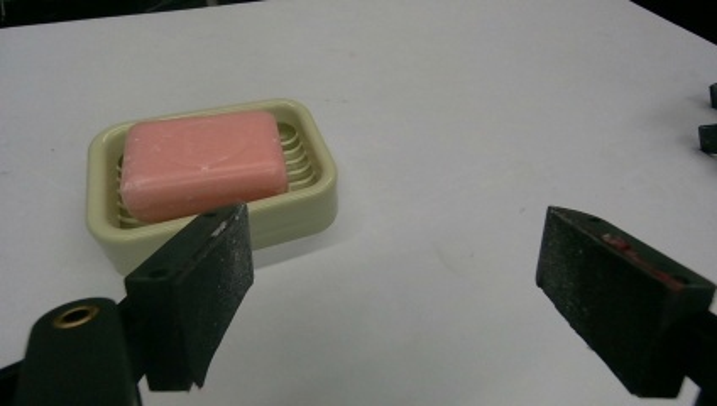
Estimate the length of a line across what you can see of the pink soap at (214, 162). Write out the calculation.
Physical size: about 7.4 cm
Endpoints: (121, 176), (280, 153)
Apparent size = sqrt((280 - 121)^2 + (176 - 153)^2) = 161 px
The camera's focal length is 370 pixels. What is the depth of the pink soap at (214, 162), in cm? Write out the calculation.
Distance = focal length * physical size / apparent size = 370 * 7.4 / 161 = 17.0 cm
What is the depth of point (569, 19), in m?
0.43
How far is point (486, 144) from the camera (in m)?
0.28
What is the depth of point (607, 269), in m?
0.07
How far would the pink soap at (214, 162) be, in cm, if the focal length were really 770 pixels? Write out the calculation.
Distance = focal length * physical size / apparent size = 770 * 7.4 / 161 = 35.4 cm
